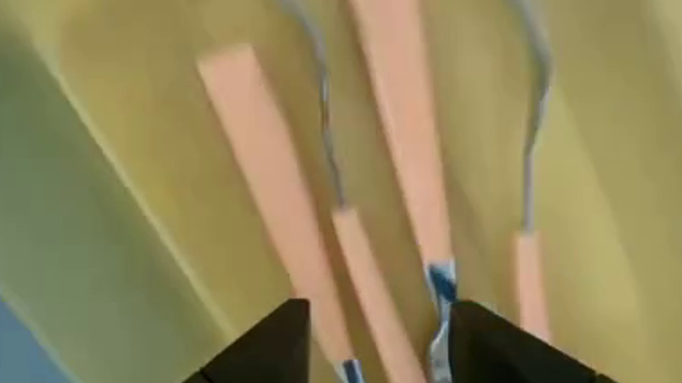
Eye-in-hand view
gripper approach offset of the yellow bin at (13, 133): 9.3 centimetres
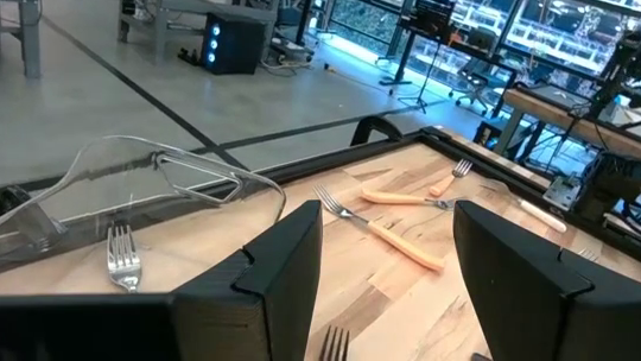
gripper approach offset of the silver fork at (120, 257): 18.9 centimetres
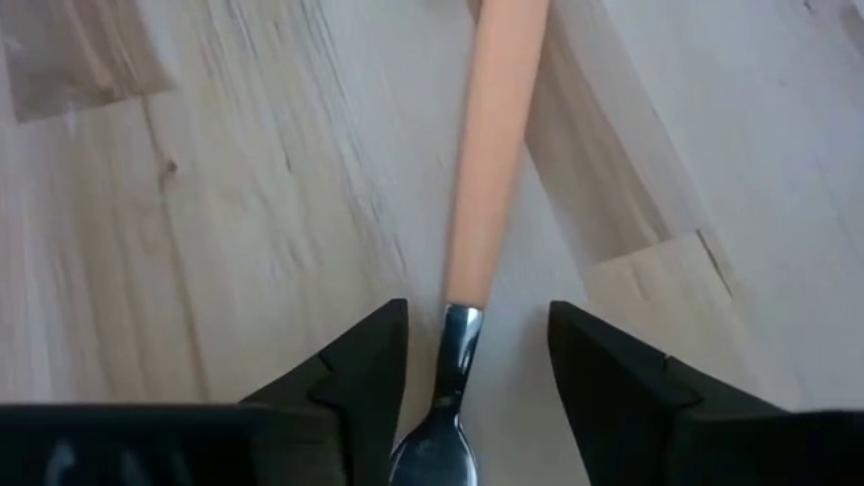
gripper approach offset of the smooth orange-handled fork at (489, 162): 1.5 centimetres
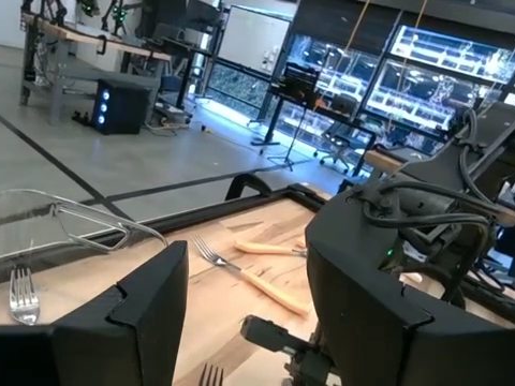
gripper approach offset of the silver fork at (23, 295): 18.9 centimetres
